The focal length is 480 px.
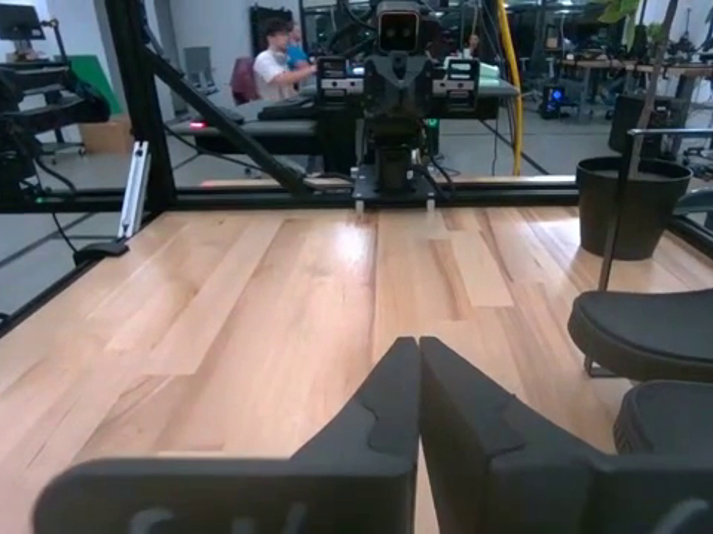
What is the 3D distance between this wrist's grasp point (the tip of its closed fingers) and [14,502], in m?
0.292

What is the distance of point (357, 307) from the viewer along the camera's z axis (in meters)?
0.467

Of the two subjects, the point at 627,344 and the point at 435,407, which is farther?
the point at 627,344

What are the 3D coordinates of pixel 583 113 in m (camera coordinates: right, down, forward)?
(2.591, -1.756, 5.369)

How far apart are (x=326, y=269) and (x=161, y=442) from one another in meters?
0.279

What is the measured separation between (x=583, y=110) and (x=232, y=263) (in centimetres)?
575.0

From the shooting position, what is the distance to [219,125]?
71.6 cm

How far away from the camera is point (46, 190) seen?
833 millimetres

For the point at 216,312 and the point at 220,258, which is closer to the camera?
the point at 216,312

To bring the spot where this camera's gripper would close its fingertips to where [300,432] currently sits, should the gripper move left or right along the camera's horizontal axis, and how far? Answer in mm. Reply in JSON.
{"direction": "left", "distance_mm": 52}

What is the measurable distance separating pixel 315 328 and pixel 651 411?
28.2 cm

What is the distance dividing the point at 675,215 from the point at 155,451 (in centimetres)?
65.7

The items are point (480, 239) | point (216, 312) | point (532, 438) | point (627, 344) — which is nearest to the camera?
point (532, 438)

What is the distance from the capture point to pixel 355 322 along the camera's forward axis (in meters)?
0.441

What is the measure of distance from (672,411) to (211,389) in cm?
29.5

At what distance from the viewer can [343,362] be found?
38.7 centimetres

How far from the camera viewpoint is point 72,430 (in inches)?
12.92

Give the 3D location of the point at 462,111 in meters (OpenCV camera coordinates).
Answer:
(0.126, -0.184, 0.566)

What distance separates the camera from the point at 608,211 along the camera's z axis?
1.694 feet

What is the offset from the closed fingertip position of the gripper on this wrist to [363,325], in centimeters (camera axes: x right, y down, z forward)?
(-0.9, 3.4, 32.9)

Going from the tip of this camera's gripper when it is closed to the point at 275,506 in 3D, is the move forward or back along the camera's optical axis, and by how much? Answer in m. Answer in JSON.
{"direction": "back", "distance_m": 0.073}

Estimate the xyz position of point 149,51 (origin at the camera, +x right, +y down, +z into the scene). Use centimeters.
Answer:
(-29.5, -30.9, 69.7)

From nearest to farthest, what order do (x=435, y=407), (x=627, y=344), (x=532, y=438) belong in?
(x=532, y=438), (x=435, y=407), (x=627, y=344)

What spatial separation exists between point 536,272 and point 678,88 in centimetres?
475.7

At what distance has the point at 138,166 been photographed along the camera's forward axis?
2.439ft

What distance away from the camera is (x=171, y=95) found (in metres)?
0.764

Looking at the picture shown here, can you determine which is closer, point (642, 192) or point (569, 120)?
point (642, 192)
